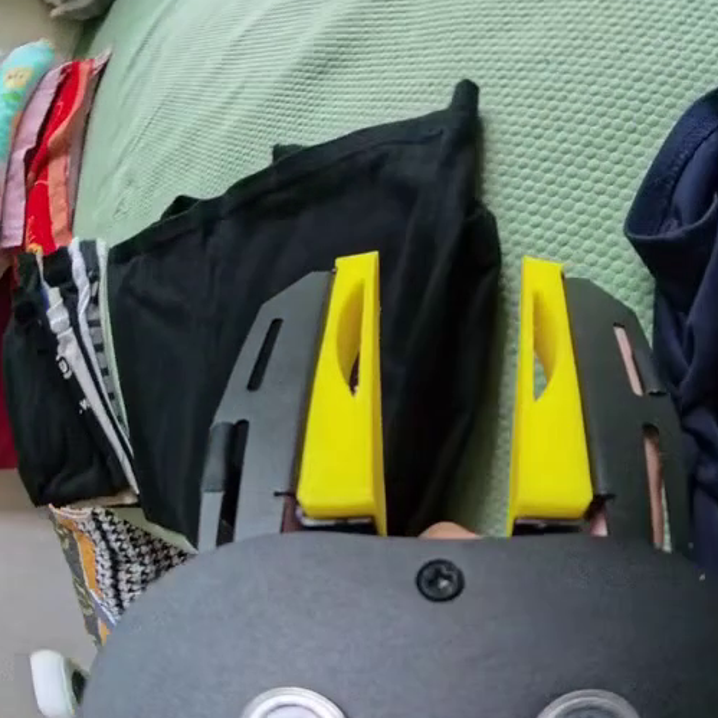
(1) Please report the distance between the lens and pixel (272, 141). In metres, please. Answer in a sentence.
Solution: The camera is separated from pixel (272, 141) by 0.341 m.
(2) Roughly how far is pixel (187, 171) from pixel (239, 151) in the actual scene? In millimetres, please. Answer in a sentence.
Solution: Pixel (187, 171) and pixel (239, 151) are 111 mm apart.
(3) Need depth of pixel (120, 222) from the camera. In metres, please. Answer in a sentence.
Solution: In this image, the depth of pixel (120, 222) is roughly 0.573 m.
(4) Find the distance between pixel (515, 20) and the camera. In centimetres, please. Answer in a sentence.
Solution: Pixel (515, 20) appears at a camera distance of 19.2 cm.
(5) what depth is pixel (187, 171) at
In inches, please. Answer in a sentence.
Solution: Looking through the camera, pixel (187, 171) is about 17.3 in away.
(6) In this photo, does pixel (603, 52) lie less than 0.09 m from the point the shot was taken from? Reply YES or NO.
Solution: NO.
